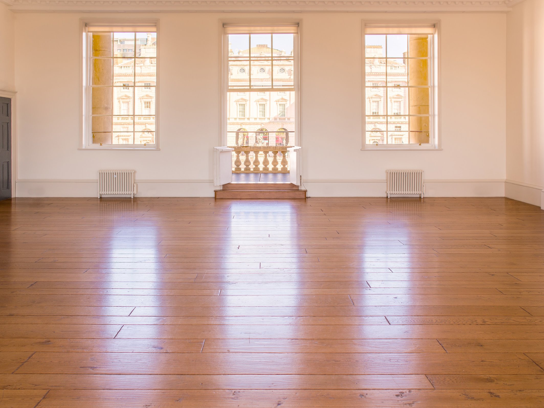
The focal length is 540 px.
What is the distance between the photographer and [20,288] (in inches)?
155

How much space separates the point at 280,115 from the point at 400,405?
33.6ft

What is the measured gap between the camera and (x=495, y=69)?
9.96m

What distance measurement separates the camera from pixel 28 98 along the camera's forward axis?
9.99m

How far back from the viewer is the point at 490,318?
329cm

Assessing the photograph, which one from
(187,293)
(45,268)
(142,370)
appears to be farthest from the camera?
(45,268)

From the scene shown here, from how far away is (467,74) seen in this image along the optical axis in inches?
393

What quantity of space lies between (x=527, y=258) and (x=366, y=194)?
529cm

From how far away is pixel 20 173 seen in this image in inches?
397

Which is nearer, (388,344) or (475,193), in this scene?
(388,344)

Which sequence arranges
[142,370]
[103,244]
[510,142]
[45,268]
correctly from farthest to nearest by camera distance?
[510,142], [103,244], [45,268], [142,370]

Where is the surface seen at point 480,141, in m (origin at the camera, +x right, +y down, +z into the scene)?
(3.90, -1.17, 10.10)

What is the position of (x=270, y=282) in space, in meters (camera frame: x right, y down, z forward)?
(-0.01, 0.60, 4.12)

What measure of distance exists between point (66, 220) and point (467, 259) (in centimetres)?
515

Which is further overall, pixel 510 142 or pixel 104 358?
pixel 510 142

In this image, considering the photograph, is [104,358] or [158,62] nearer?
[104,358]

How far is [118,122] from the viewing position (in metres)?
10.3

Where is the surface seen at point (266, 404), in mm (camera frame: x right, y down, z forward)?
(-22, 826, 2228)

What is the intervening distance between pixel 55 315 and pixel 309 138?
7.26 m

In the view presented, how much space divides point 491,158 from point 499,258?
5.72 metres

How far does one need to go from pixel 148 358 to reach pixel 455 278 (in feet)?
8.48

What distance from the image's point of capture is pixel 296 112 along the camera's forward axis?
10.1 metres

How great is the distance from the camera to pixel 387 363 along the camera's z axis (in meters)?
2.63
